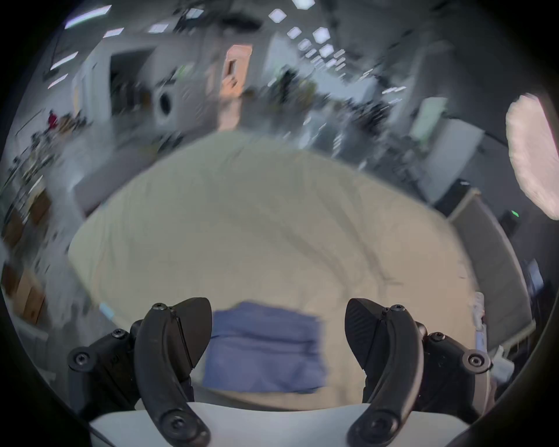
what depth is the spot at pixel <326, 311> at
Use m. Roughly 0.3 m.
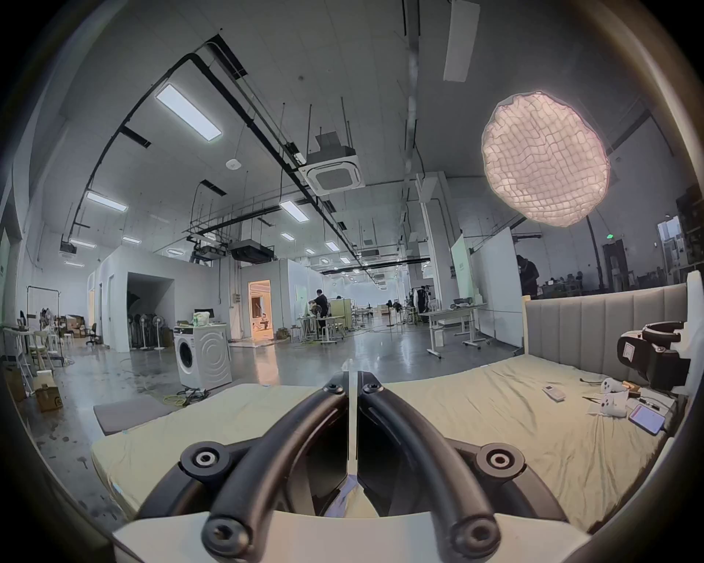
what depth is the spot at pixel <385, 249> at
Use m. Roughly 8.2 m.
